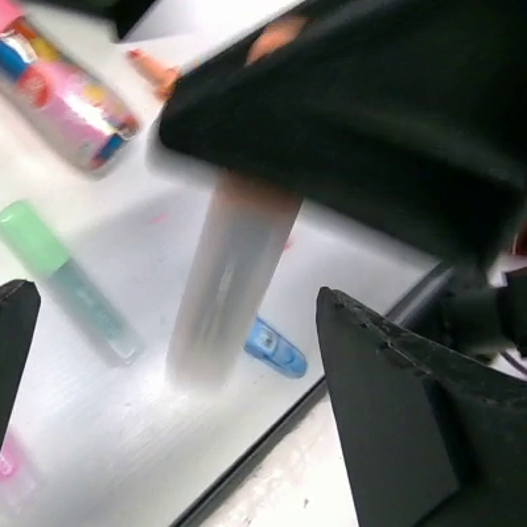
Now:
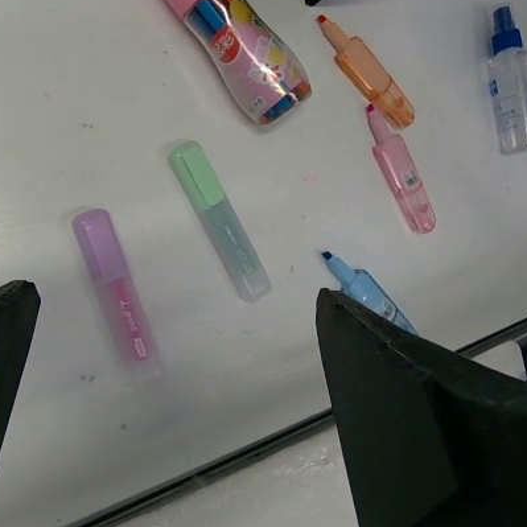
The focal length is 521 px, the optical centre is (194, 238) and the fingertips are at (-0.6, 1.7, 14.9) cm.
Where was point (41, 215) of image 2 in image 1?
out of view
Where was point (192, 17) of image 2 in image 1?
out of view
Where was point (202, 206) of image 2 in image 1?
[45, 273]
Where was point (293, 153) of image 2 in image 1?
[135, 195]
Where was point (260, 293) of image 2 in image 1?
[134, 356]
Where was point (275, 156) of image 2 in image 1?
[115, 201]
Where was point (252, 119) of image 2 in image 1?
[81, 165]
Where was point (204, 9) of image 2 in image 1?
out of view
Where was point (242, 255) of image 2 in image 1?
[103, 318]
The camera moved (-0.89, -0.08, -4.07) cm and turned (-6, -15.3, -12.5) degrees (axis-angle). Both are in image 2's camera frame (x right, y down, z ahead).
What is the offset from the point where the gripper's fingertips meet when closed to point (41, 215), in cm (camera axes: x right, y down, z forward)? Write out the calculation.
Same point in image 1: out of view, so can't triangulate
Depth by eye ≈ 32.1 cm
Right of the camera = (x - centre x) * depth / focal length = (41 - 194) * 32.1 / 521 = -9.4 cm
Down from the camera = (y - centre y) * depth / focal length = (215 - 238) * 32.1 / 521 = -1.4 cm
Offset = (right, down, depth) - fingertips = (-9.4, -1.4, 32.1) - (-0.6, 1.7, 14.9) = (-8.8, -3.1, 17.2) cm
Between the fingers? no
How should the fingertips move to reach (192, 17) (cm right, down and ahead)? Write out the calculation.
Same point in image 1: out of view, so can't triangulate
Depth by eye ≈ 33.9 cm
Right of the camera = (x - centre x) * depth / focal length = (192 - 194) * 33.9 / 521 = -0.1 cm
Down from the camera = (y - centre y) * depth / focal length = (17 - 238) * 33.9 / 521 = -14.4 cm
Offset = (right, down, depth) - fingertips = (-0.1, -14.4, 33.9) - (-0.6, 1.7, 14.9) = (0.5, -16.1, 19.0) cm
Between the fingers? no
